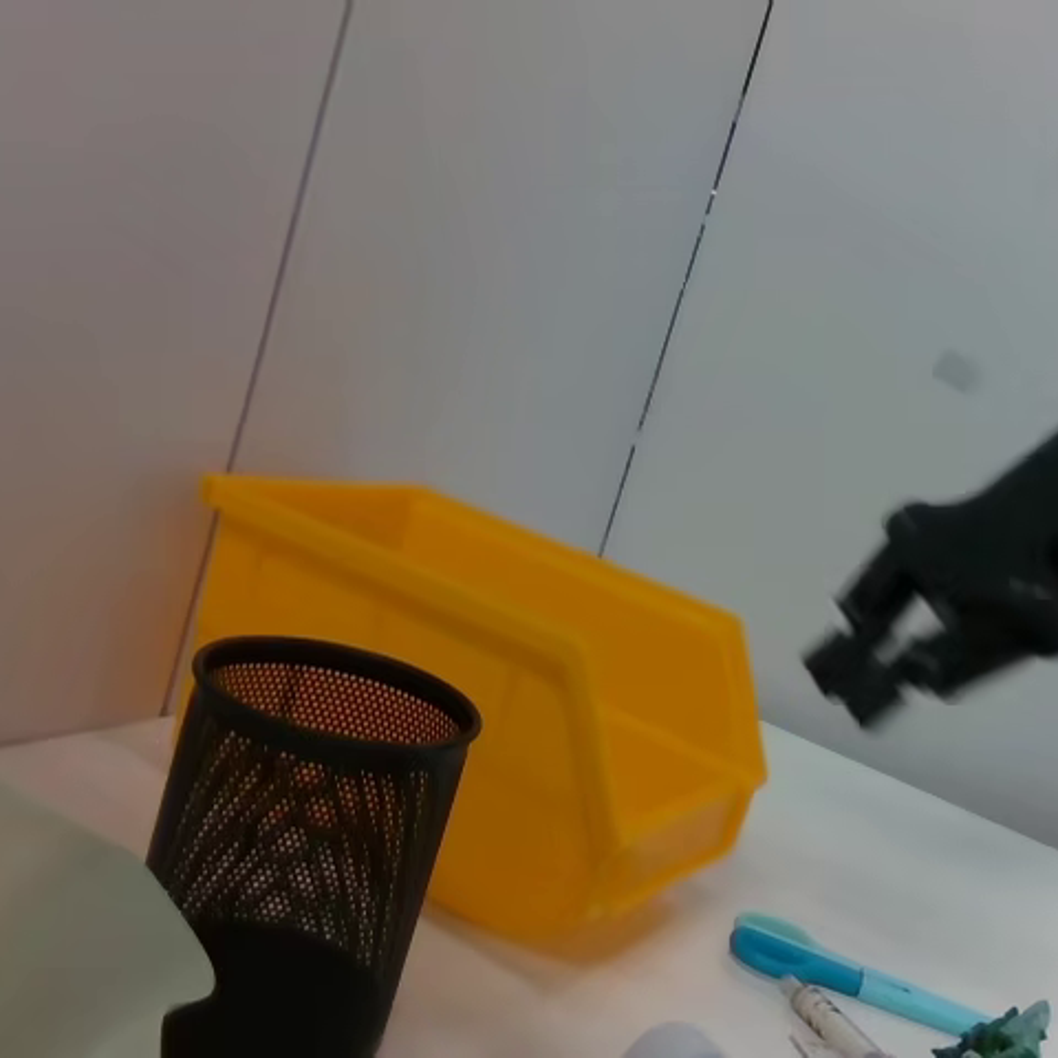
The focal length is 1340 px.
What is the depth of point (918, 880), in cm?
69.1
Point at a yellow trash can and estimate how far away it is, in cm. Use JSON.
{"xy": [530, 706], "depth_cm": 47.2}
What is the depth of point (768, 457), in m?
0.927
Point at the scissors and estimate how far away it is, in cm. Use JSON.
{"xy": [840, 970], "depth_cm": 53.8}
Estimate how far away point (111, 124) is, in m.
0.472
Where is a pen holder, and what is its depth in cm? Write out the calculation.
Location: (311, 829)
Edge pixels: (155, 827), (425, 892)
Size in pixels = √((425 - 155)² + (892 - 827)²) = 278 px
Real size ≈ 7.7 cm
Distance from the camera = focal length × real size / size in pixels = 1340 × 7.7 / 278 = 37.1 cm
